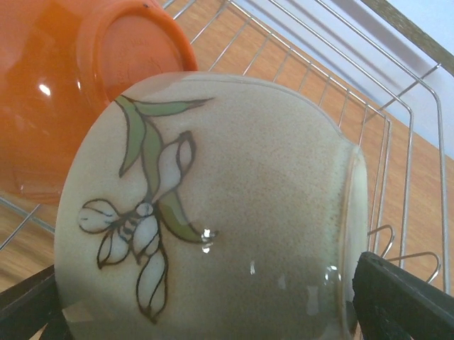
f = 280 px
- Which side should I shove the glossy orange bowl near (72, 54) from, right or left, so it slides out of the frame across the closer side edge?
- Right
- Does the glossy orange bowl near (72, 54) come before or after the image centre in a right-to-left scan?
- After
